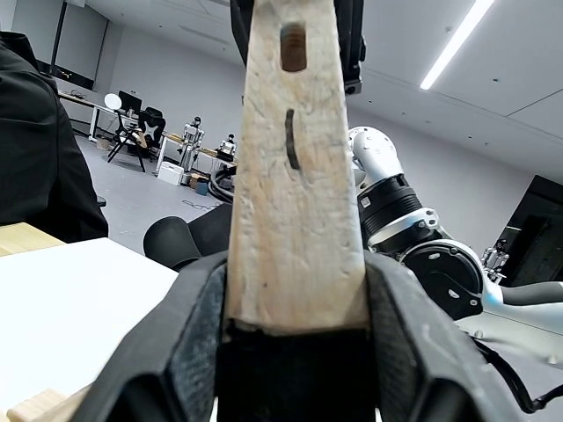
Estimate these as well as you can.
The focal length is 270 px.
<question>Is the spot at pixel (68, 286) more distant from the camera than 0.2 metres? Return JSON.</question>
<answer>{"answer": true}</answer>
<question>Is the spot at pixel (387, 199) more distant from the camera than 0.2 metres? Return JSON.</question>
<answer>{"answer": true}</answer>
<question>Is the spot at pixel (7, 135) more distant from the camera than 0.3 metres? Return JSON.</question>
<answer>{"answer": true}</answer>
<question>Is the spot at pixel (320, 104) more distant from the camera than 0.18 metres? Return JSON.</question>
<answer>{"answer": false}</answer>
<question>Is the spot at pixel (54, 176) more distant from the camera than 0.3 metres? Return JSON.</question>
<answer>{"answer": true}</answer>
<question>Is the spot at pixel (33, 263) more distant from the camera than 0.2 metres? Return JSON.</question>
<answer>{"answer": true}</answer>
